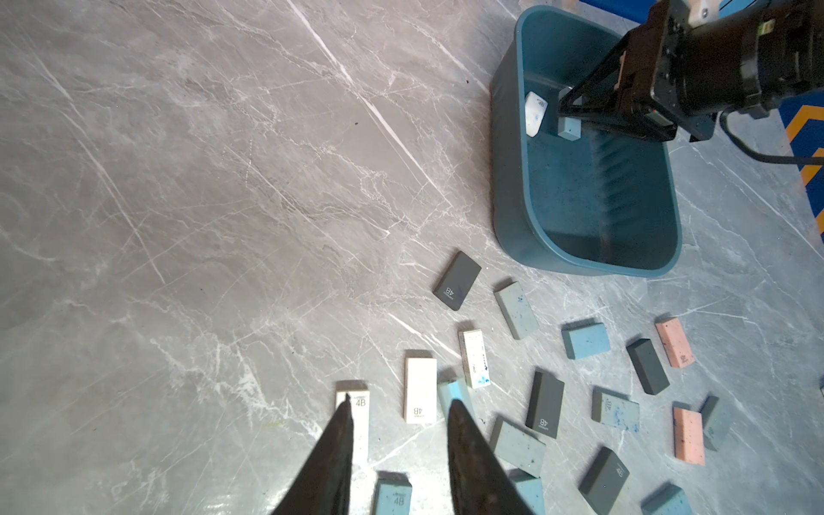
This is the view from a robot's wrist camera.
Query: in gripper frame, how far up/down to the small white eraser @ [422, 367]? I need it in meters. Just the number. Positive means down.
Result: 0.091
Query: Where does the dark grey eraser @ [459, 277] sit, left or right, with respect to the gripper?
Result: right
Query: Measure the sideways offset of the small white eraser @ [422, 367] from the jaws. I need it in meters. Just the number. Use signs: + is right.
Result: 0.015
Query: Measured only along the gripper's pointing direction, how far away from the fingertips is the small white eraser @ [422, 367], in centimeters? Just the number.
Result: 10.3
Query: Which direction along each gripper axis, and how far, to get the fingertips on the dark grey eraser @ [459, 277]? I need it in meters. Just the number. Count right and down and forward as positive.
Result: 0.049, 0.045, 0.154
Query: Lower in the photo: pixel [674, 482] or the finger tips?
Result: pixel [674, 482]
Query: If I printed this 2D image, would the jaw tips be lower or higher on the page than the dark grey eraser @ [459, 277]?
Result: lower
